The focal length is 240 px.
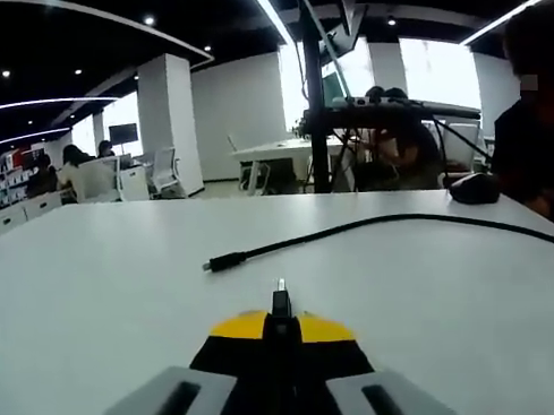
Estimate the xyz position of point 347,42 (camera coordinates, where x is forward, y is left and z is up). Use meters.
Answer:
(0.961, -0.358, 0.834)

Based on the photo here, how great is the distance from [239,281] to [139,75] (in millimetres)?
4637

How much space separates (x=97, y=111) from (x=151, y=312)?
25.916ft

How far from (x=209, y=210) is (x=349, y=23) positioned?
738 mm

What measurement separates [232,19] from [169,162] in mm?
2432

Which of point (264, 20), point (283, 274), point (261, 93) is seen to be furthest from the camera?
point (261, 93)

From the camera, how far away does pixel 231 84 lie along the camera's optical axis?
432.6 cm

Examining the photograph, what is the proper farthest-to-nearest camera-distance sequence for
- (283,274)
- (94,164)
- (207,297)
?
(94,164)
(283,274)
(207,297)

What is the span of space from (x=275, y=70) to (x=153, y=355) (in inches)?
187.40

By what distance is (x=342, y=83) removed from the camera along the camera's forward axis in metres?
0.346

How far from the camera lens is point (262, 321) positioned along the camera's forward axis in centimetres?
9.5

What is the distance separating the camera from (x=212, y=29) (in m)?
3.015

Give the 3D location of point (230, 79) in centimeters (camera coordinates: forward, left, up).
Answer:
(430.5, 95.1, 259.9)

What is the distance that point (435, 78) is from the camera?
3.226 meters

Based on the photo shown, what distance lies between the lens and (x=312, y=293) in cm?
15.4

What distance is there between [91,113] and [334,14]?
6970mm

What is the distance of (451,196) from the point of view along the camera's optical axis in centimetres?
29.4

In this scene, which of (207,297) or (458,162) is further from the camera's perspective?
(458,162)

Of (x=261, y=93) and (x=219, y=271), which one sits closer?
(x=219, y=271)

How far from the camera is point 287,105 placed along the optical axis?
4.188 metres

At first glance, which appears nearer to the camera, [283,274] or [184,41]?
[283,274]

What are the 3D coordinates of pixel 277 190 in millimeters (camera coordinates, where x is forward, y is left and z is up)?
(2327, -1, 165)

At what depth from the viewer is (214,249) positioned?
0.773ft
